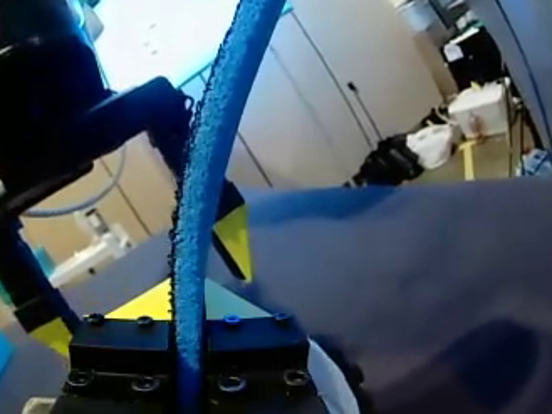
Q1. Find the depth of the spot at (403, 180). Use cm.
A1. 220.6 cm

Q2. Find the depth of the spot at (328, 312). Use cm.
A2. 28.8 cm

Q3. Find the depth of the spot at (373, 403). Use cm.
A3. 18.1 cm

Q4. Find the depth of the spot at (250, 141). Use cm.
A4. 222.4 cm

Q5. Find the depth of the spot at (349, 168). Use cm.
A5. 247.1 cm

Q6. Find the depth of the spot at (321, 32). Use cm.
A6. 227.4 cm

